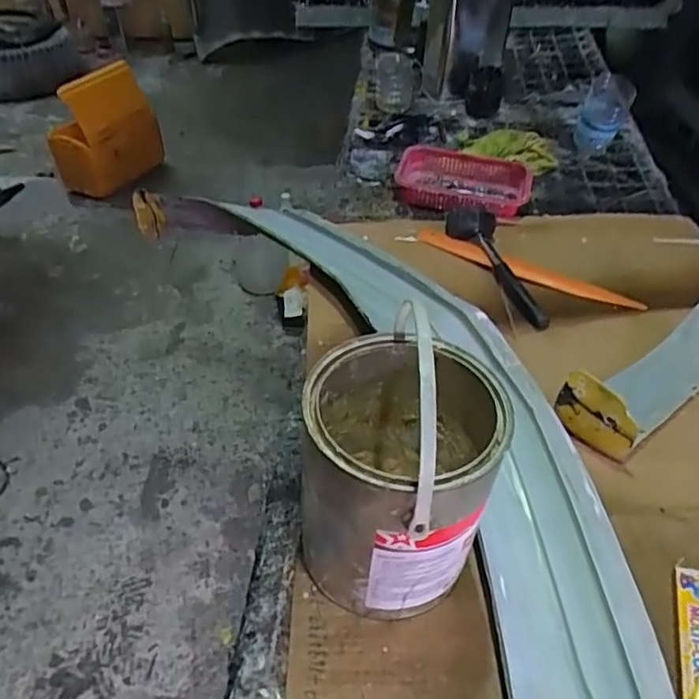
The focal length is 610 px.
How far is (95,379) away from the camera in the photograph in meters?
1.740

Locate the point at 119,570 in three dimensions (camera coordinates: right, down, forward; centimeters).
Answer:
(-50.6, 48.7, 134.5)

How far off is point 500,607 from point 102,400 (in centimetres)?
139.8

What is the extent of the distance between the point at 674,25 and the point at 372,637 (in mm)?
2314

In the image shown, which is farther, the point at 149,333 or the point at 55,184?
the point at 55,184

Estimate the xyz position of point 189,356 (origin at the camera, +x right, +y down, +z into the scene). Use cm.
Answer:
(-47.6, 2.2, 182.3)

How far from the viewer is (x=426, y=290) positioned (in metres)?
0.841

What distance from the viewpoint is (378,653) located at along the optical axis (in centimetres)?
53.1

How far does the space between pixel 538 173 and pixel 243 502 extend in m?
0.985

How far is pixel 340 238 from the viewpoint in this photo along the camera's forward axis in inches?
37.29

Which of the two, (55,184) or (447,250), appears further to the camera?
(55,184)

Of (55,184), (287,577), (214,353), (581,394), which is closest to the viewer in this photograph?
(287,577)

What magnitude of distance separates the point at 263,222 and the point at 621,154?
77.6cm

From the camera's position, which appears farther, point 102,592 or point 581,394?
point 102,592

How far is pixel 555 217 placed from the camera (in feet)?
3.449

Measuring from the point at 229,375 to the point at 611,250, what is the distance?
3.644 ft

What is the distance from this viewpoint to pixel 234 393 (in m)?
1.721

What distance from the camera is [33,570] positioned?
133.2cm

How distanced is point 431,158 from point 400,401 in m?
0.688

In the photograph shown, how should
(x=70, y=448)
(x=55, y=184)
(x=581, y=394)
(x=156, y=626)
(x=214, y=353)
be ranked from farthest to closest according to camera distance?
1. (x=55, y=184)
2. (x=214, y=353)
3. (x=70, y=448)
4. (x=156, y=626)
5. (x=581, y=394)

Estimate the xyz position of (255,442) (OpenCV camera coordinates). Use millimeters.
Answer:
(-245, 241, 1590)

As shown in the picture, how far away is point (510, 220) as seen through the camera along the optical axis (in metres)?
1.029

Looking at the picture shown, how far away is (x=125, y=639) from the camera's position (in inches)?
48.82
